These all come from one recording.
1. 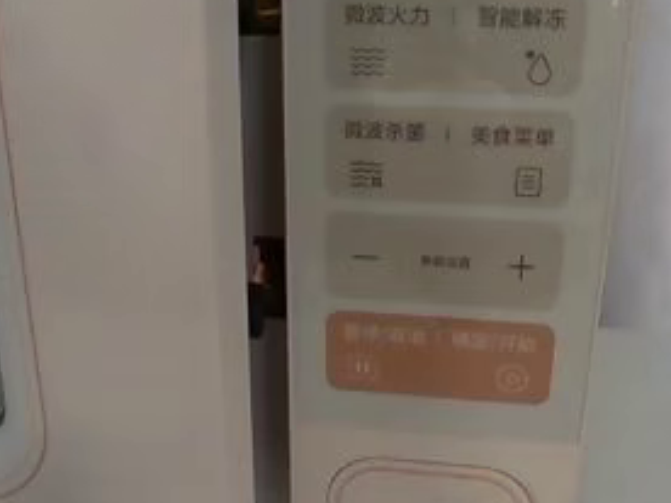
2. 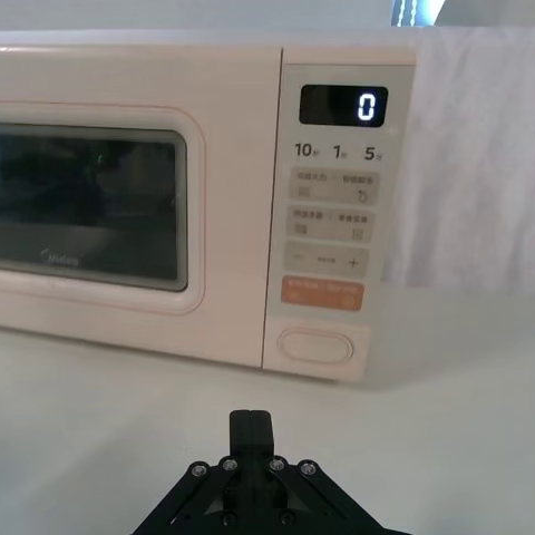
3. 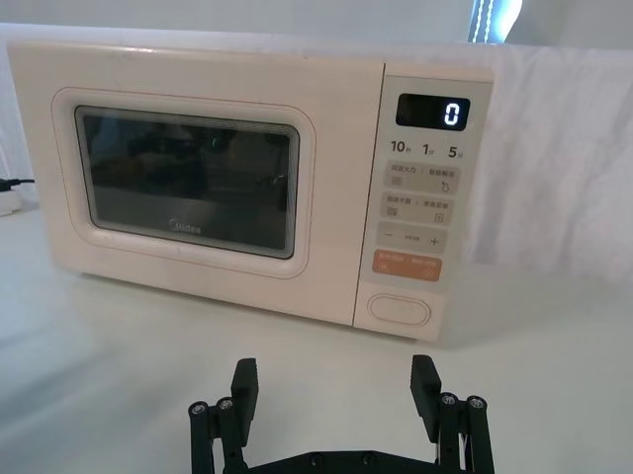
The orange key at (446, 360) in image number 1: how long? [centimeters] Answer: 5.8 centimetres
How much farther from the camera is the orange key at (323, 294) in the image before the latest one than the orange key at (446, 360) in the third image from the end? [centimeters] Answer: 7.2 centimetres
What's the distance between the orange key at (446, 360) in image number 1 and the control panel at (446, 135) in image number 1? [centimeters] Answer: 5.8 centimetres
